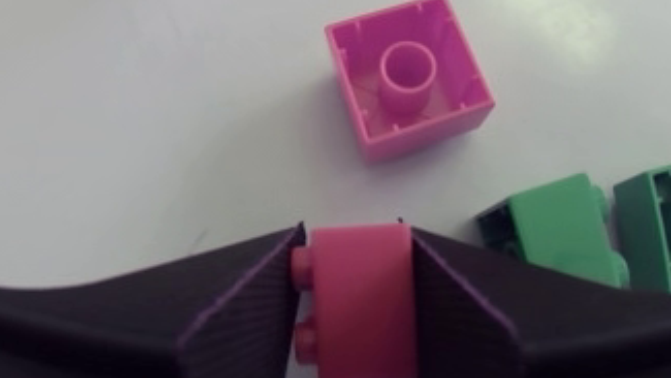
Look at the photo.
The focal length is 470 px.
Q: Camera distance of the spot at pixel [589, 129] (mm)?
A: It's 119 millimeters away.
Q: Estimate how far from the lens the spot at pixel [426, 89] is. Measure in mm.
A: I'd say 104 millimeters.
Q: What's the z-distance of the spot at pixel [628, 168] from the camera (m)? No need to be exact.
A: Maybe 0.12 meters.
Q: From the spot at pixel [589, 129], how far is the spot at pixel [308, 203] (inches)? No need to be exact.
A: It comes to 3 inches.
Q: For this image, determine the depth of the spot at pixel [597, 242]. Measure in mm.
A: The depth is 85 millimeters.
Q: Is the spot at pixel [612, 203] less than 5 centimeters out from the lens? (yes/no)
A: No
